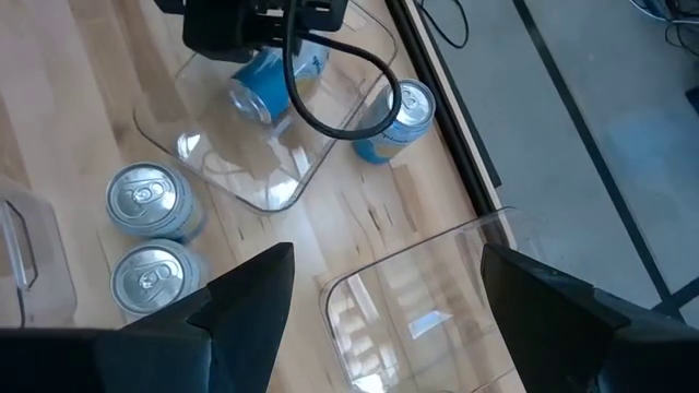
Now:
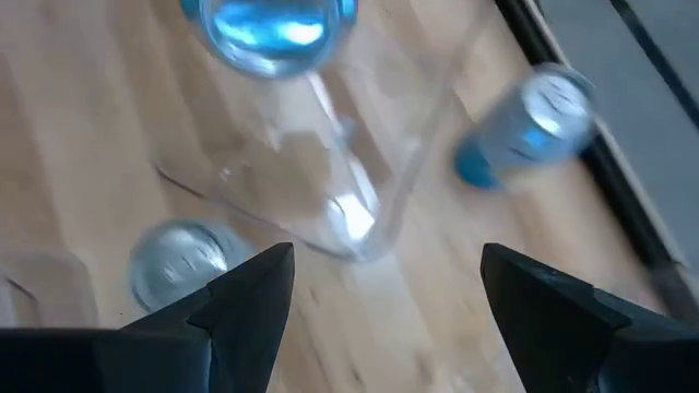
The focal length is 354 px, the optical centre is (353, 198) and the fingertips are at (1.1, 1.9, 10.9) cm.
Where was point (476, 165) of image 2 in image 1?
[366, 146]
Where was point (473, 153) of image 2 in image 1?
[363, 137]
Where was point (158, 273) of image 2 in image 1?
[129, 198]
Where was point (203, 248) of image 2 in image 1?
[161, 183]
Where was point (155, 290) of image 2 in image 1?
[128, 211]
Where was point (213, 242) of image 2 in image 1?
[169, 181]
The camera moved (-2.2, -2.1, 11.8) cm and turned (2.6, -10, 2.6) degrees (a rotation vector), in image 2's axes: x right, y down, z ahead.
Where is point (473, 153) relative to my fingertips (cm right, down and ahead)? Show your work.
Match in image 1: (363, 137)
Lens distortion: small
Corrected for the turn = (363, 137) rotated by (-2.6, 10, -2.6) degrees = (423, 151)
Disparity in x = 423 - 473 = -50 px
Pixels from centre = 423 - 353 = 70 px
Depth = (focal length · move right - pixels from centre · move ahead) / disparity = (354 · (-2.2) - 70 · 11.8) / (-50) = (-778.8 - 826) / (-50) = -1604.8 / (-50) = 32.1 cm
Right of the camera = (x - centre x) · depth / focal length = (473 - 353) · 32.1 / 354 = 10.9 cm
Down from the camera = (y - centre y) · depth / focal length = (153 - 198) · 32.1 / 354 = -4.1 cm
Offset = (right, down, depth) - fingertips = (10.9, -4.1, 32.1) - (1.1, 1.9, 10.9) = (9.8, -6.0, 21.2) cm
Between the fingers? no
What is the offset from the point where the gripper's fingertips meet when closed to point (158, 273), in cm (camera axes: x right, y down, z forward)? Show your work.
Match in image 1: (129, 198)
Lens distortion: small
Corrected for the turn = (129, 198) rotated by (-2.6, 10, -2.6) degrees = (208, 221)
Disparity in y = 221 - 273 = -52 px
Pixels from centre = 221 - 198 = 23 px
Depth = (focal length · move down - pixels from centre · move ahead) / disparity = (354 · (-2.1) - 23 · 11.8) / (-52) = (-743.4 - 271.4) / (-52) = -1014.8 / (-52) = 19.5 cm
Right of the camera = (x - centre x) · depth / focal length = (158 - 353) · 19.5 / 354 = -10.7 cm
Down from the camera = (y - centre y) · depth / focal length = (273 - 198) · 19.5 / 354 = 4.1 cm
Offset = (right, down, depth) - fingertips = (-10.7, 4.1, 19.5) - (1.1, 1.9, 10.9) = (-11.8, 2.2, 8.6) cm
Between the fingers? no
